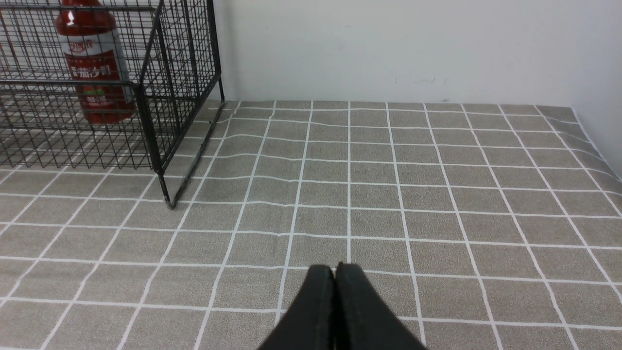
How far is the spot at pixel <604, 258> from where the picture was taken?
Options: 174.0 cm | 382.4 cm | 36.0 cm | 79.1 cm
36.0 cm
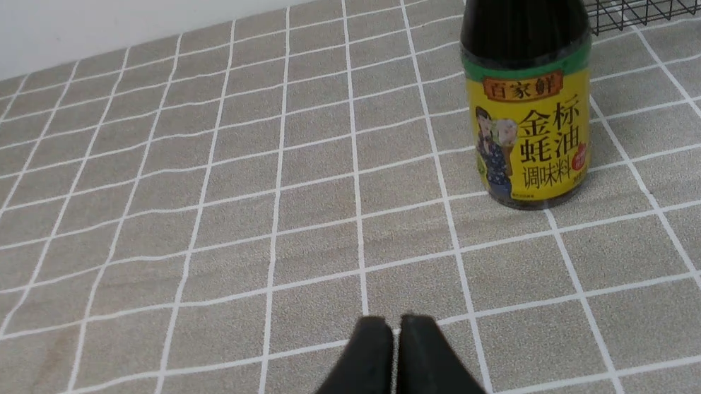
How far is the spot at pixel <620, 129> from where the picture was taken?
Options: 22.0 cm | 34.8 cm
34.8 cm
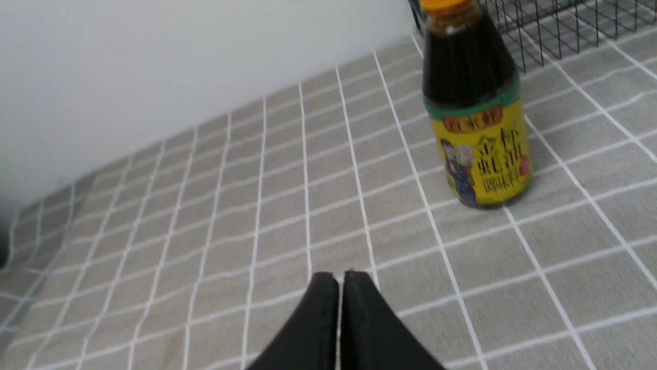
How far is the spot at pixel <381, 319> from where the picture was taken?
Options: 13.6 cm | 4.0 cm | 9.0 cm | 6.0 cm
9.0 cm
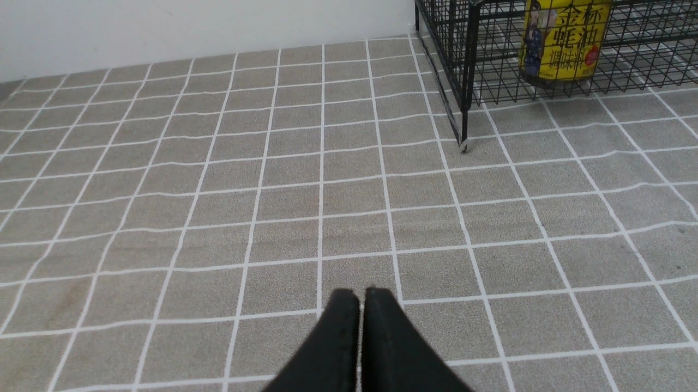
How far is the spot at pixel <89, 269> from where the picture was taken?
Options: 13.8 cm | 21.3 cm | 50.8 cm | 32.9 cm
32.9 cm
